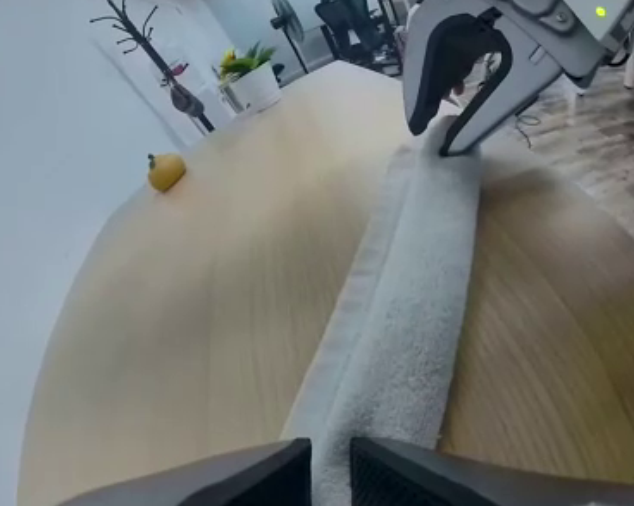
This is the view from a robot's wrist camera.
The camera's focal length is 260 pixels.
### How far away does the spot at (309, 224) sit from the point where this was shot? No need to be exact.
243 mm

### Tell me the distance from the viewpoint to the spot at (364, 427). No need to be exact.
103 mm

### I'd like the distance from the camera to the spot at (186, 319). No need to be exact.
239 mm

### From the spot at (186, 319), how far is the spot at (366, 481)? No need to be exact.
225 mm

